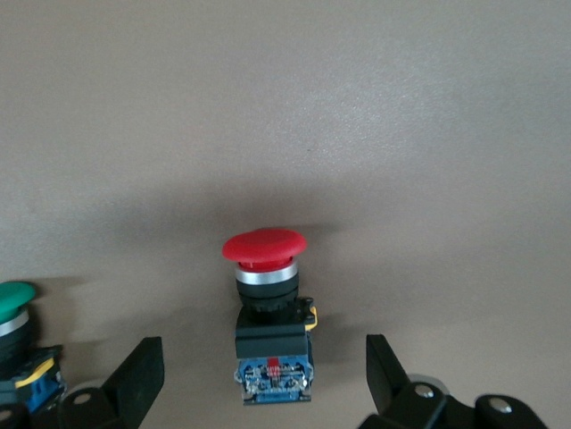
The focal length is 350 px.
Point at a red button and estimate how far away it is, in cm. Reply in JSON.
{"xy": [262, 250], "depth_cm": 15.5}
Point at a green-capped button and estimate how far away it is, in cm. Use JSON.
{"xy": [16, 294], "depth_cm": 17.3}
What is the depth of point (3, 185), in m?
0.18
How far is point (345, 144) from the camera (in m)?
0.17
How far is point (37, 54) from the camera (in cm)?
16.7
